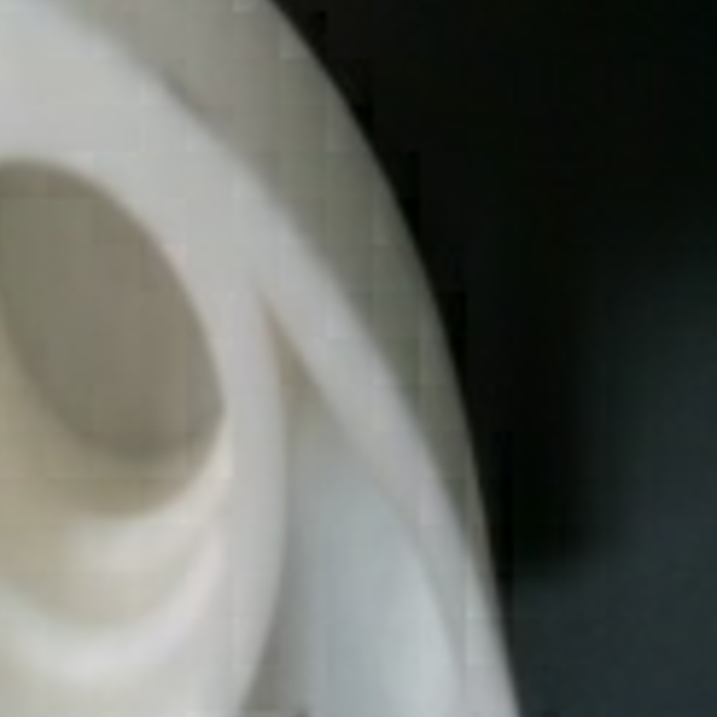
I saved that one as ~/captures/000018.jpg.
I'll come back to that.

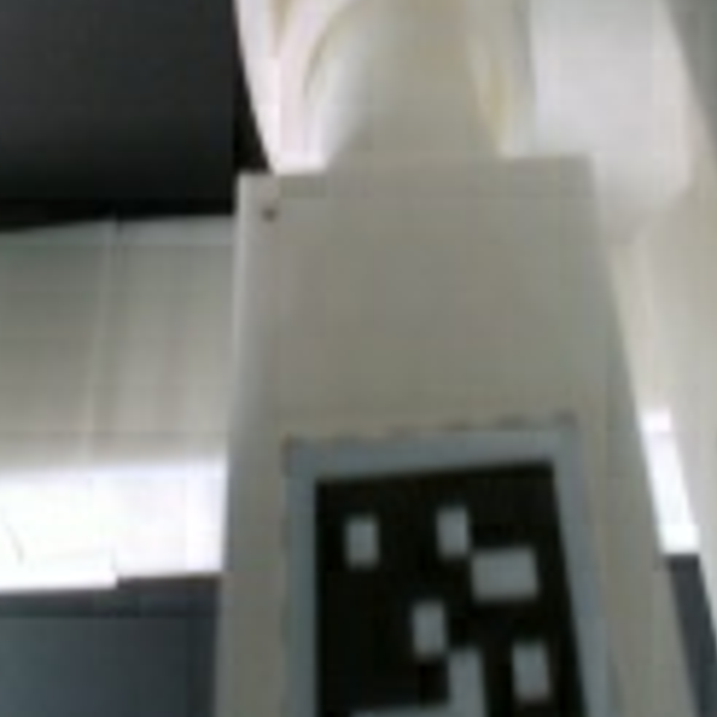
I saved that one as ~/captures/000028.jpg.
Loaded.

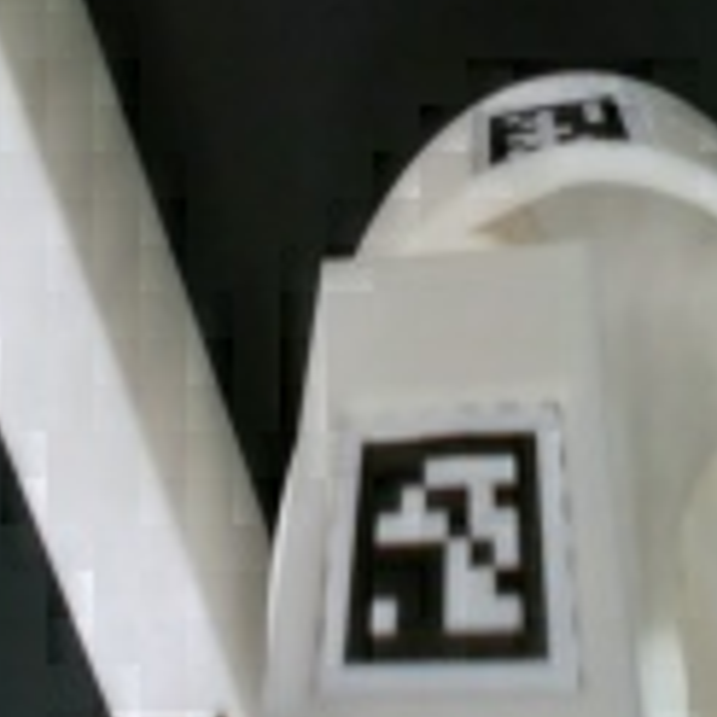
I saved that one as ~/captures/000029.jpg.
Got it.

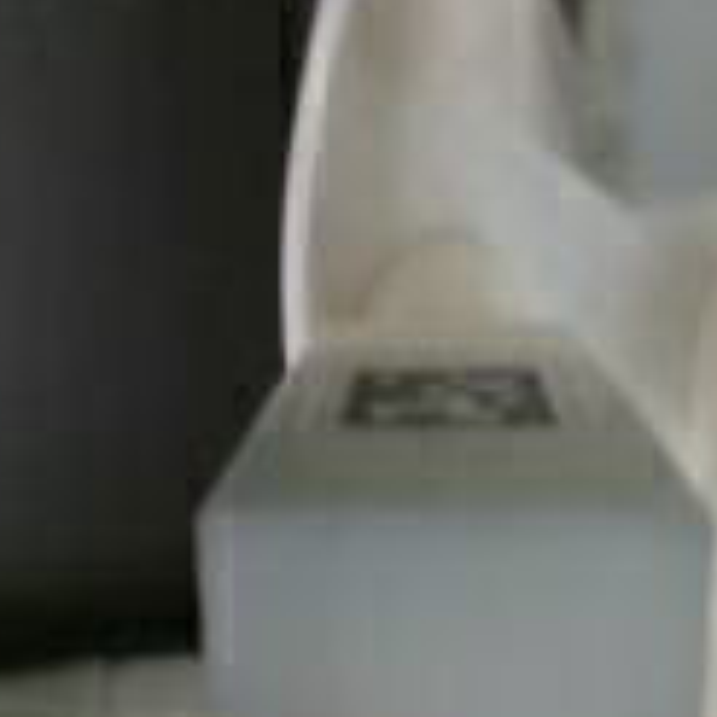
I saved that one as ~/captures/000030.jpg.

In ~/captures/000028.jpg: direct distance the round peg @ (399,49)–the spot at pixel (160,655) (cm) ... 17.8
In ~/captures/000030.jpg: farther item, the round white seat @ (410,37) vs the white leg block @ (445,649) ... round white seat
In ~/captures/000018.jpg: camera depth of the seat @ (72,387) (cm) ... 8.6
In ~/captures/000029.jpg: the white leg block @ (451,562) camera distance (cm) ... 8.7
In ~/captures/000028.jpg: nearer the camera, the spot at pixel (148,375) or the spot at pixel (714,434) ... spot at pixel (714,434)
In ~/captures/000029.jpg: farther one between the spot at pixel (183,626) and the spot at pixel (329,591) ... spot at pixel (183,626)
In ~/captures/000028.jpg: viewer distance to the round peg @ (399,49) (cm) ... 9.3
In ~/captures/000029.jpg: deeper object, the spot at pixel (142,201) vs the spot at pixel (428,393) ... spot at pixel (142,201)
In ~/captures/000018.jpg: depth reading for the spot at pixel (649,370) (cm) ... 9.2
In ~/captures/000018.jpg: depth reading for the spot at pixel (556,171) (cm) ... 8.8
